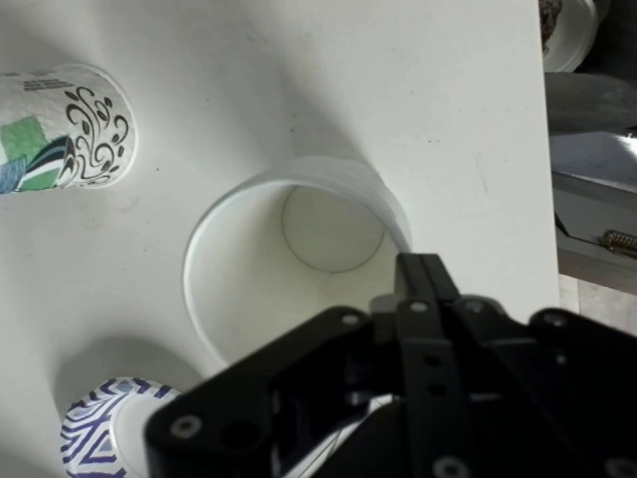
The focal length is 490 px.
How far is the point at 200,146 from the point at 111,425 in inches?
10.12

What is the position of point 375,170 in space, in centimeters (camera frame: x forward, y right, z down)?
(32.6, 3.9, -4.6)

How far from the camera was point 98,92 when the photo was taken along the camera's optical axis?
1.074ft

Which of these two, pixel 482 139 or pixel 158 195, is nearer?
pixel 482 139

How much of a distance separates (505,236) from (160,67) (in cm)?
26.0

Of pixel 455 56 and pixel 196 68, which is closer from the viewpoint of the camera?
pixel 455 56

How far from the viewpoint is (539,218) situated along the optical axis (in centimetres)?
31.5

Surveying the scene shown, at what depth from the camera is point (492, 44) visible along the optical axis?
29.3 cm

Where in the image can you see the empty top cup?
[245, 271]

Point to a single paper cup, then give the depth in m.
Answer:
[43,133], 0.279 m

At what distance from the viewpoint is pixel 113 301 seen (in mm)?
399

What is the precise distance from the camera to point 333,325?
116 mm

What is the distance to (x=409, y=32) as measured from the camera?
300 mm

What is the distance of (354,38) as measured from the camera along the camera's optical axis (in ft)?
1.007

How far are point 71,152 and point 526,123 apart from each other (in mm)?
281

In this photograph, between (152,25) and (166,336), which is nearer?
(152,25)

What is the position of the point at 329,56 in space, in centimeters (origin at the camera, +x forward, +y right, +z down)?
(31.3, 0.7, -11.7)

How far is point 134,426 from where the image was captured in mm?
426

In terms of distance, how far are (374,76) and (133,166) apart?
0.186m
